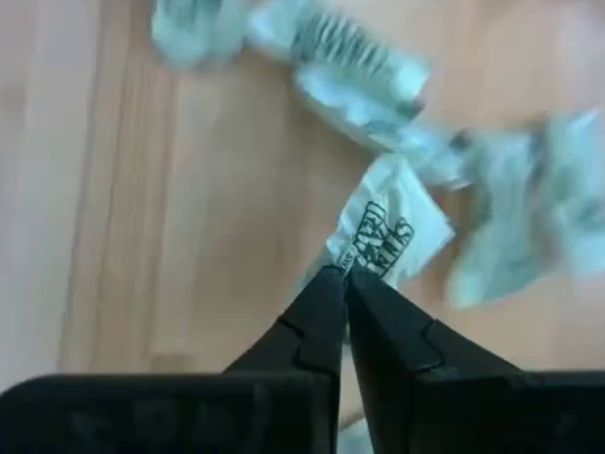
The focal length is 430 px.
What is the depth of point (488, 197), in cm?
13.7
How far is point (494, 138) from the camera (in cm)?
14.5
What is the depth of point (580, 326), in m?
0.15
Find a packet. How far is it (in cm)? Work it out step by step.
Location: (198, 21)
Endpoints: (151, 26), (244, 26)
Size in pixels = 244 - 151 = 93 px
Physical size ≈ 2.8 cm
Distance from the camera = focal length · physical size / size in pixels = 430 · 2.8 / 93 = 12.9 cm
